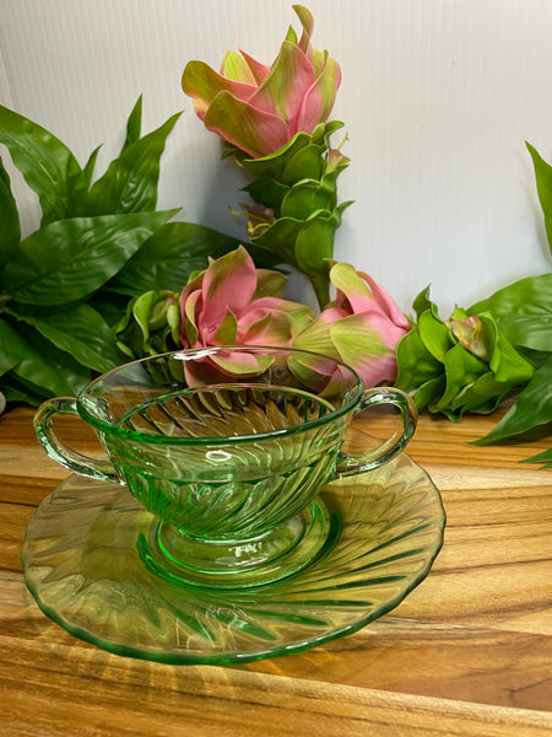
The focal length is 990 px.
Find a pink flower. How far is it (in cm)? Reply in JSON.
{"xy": [266, 92], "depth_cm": 48.0}
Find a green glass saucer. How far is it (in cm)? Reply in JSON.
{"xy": [228, 619], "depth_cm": 33.2}
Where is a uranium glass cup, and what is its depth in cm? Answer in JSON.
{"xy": [226, 450], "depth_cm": 35.5}
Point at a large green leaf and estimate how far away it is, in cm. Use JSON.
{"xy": [178, 258], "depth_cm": 57.7}
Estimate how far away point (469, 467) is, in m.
0.46
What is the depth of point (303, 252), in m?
0.52
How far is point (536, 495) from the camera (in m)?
0.42
